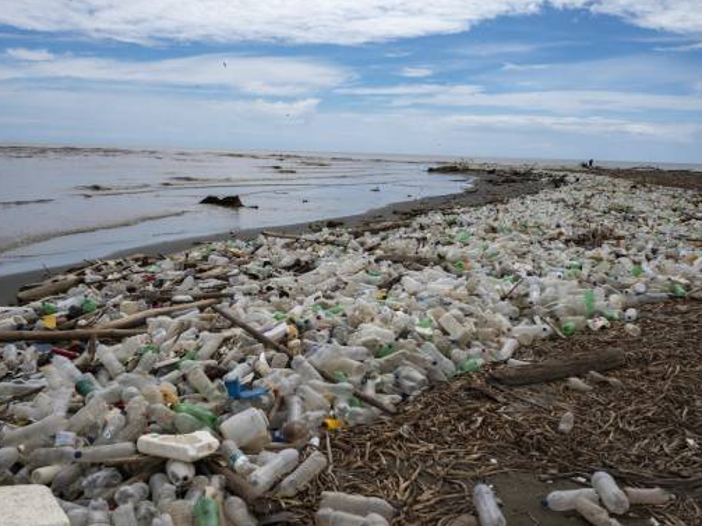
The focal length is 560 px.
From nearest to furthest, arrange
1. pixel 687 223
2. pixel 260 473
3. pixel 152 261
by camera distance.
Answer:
pixel 260 473, pixel 152 261, pixel 687 223

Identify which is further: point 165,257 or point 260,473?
point 165,257

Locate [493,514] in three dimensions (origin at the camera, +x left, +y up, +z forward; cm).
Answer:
(-61, -109, 247)

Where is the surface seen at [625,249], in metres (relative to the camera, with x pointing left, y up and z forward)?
(-4.43, 0.22, 9.45)

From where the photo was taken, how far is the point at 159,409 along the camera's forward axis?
9.66ft

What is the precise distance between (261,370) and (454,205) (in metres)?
15.9

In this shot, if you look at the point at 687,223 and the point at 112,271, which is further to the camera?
the point at 687,223

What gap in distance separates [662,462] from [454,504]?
114cm

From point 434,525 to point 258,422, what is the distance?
1036 millimetres

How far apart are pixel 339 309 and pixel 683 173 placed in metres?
45.0

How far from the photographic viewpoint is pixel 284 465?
273 centimetres

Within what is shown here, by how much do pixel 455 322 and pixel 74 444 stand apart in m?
3.03

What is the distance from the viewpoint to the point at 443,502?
8.55 feet

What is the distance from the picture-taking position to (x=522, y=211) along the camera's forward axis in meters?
16.2

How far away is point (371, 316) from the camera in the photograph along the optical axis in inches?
191

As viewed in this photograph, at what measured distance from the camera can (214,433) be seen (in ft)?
9.57

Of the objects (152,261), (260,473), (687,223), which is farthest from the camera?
(687,223)

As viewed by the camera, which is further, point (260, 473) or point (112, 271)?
point (112, 271)

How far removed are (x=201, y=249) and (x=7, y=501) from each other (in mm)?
7930

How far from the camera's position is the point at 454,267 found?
757 centimetres

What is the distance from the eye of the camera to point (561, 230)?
11.3 m

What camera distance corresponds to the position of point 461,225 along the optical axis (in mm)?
13044

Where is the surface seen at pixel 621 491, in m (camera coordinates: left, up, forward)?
(-1.21, -1.03, 2.62)
